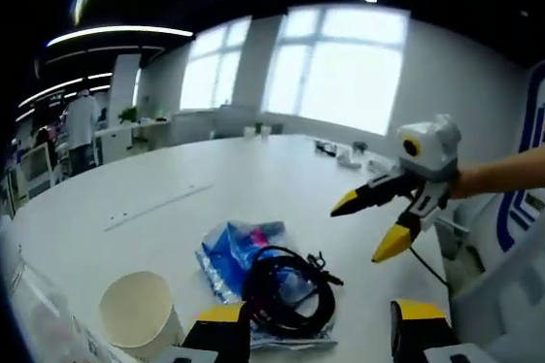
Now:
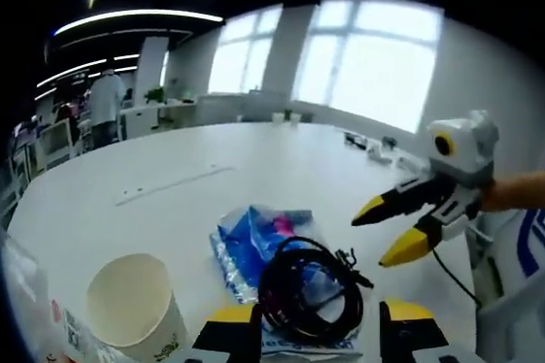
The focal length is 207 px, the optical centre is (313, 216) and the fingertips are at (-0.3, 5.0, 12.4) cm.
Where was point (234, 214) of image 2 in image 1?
[215, 232]
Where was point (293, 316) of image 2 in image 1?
[274, 314]
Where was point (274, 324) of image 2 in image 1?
[258, 322]
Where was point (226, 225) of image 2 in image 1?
[209, 242]
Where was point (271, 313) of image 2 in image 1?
[255, 313]
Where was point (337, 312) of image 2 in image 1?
[312, 308]
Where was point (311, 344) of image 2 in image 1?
[291, 336]
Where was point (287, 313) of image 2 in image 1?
[268, 312]
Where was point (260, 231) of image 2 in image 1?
[239, 244]
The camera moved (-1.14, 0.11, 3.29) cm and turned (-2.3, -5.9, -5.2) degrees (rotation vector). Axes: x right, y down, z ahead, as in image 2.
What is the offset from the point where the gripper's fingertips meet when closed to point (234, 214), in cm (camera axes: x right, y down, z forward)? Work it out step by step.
Match in image 1: (215, 232)
Lens distortion: small
Without the rotation = (215, 232) rotated by (2.3, 5.9, 5.2) degrees = (239, 216)
Disparity in x = 239 - 234 = 5 px, too small to triangulate
Estimated depth ≈ 23.7 cm
Right of the camera ≈ -9.6 cm
Down from the camera ≈ -0.1 cm
From the fingertips = (right, down, depth) - fingertips = (-9.6, -0.1, 23.7) - (-0.3, 5.0, 12.4) = (-9.3, -5.1, 11.3) cm
Would the fingertips close on that exact spot? no
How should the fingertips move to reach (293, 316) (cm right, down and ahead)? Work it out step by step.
Match in image 1: (274, 314)
Lens distortion: small
Without the rotation = (274, 314) rotated by (2.3, 5.9, 5.2) degrees = (288, 300)
Disparity in y = 300 - 316 = -16 px
Pixels from centre = 300 - 216 = 84 px
Depth = (focal length · move down - pixels from centre · move ahead) / disparity = (207 · 0.11 - 84 · 3.29) / (-16) = (22.77 - 276.36) / (-16) = -253.59 / (-16) = 15.8 cm
Right of the camera ≈ -1.7 cm
Down from the camera ≈ 8.4 cm
From the fingertips = (right, down, depth) - fingertips = (-1.7, 8.4, 15.8) - (-0.3, 5.0, 12.4) = (-1.4, 3.4, 3.4) cm
Would the fingertips close on that exact spot? no
